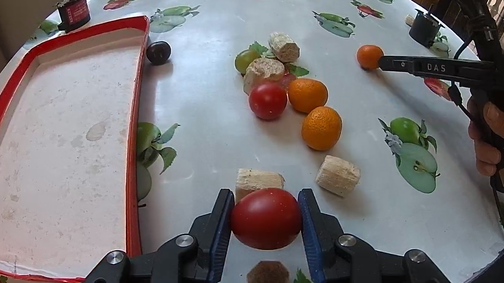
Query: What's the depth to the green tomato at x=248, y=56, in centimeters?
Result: approximately 23.0cm
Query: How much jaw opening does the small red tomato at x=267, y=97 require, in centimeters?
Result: approximately 3.2cm
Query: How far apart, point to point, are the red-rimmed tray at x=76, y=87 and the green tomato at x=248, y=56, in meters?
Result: approximately 0.198m
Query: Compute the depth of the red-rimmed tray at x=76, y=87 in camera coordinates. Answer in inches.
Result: approximately 7.9in
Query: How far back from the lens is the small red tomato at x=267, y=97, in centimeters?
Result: approximately 19.1cm
